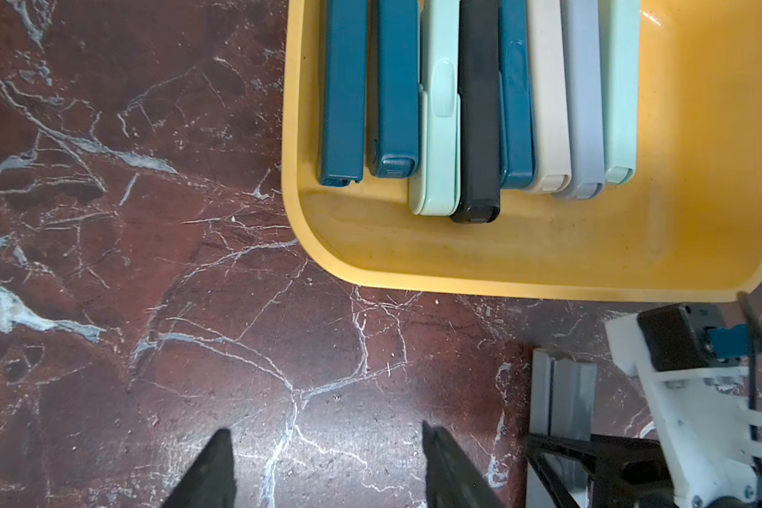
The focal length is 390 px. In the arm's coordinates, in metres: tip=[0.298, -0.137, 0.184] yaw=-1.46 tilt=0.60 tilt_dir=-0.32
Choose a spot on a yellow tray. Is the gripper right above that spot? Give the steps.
Yellow tray: pixel (672, 237)
Where the gripper would land: (260, 324)
Error right in the image ~ 0.342 m
Error up in the image ~ 0.054 m
Image right, in the arm's axes = (cos(yaw), sin(yaw)) = (cos(-1.46), sin(-1.46)) = (0.111, -0.994)
Image up, in the arm's axes = (-sin(yaw), cos(yaw)) = (0.994, 0.111)
Move = error right * image right + error up * image up = 0.342 * (0.111, -0.994) + 0.054 * (0.994, 0.111) = (0.092, -0.334) m
Goal = tip + move = (0.298, -0.137) + (0.092, -0.334) = (0.390, -0.471) m
Length of the move = sqrt(0.092**2 + (-0.334)**2) = 0.346 m
Lined up (within 0.02 m)? 0.346 >= 0.02, so no
